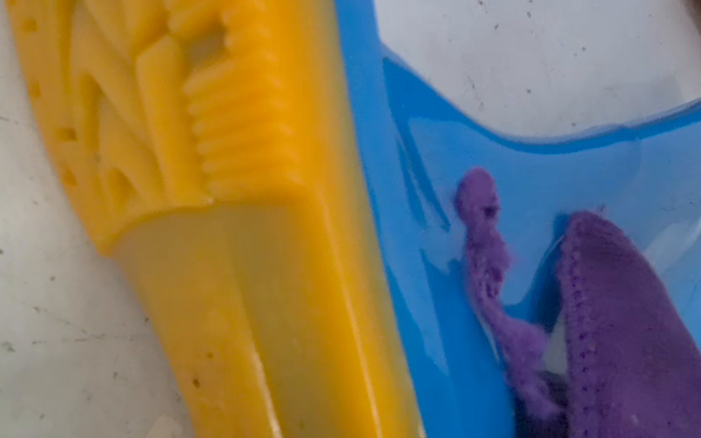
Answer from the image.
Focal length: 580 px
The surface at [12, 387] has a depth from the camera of 0.11 m.
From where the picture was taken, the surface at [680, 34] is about 0.29 m away.
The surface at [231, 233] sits 0.08 m from the camera.
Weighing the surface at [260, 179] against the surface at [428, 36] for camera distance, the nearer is the surface at [260, 179].
